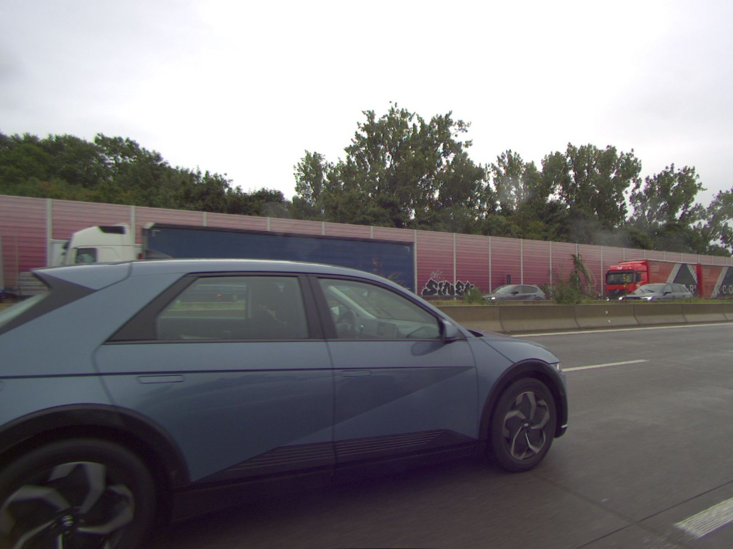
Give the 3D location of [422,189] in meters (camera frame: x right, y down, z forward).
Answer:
(8.88, -12.95, 71.29)

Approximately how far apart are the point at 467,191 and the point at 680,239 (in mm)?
30596

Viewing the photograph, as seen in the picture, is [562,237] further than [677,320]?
Yes

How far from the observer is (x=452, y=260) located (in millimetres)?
38497

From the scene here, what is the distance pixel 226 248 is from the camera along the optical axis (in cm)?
2100

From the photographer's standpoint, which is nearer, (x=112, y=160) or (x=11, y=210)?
(x=11, y=210)

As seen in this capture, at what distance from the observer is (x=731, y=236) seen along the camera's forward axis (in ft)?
242

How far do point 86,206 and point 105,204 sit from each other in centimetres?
95

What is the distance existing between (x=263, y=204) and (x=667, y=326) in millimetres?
29572

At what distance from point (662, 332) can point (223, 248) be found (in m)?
17.5

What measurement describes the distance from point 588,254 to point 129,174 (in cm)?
5058

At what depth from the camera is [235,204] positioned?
36.6 meters

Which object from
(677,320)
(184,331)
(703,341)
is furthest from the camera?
(677,320)

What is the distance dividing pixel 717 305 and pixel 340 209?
27196mm

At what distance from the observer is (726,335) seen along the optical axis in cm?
1274

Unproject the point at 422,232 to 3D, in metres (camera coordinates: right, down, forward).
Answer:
(4.61, -3.33, 36.98)

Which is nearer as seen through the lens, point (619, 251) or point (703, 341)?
point (703, 341)

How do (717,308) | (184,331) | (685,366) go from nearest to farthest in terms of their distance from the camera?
1. (184,331)
2. (685,366)
3. (717,308)

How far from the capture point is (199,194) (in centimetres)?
3324

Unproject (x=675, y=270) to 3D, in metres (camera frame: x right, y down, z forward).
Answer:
(27.26, -0.35, 38.55)

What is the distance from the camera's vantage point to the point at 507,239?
1633 inches

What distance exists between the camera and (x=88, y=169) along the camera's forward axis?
5477 cm

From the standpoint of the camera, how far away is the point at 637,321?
16.8 metres
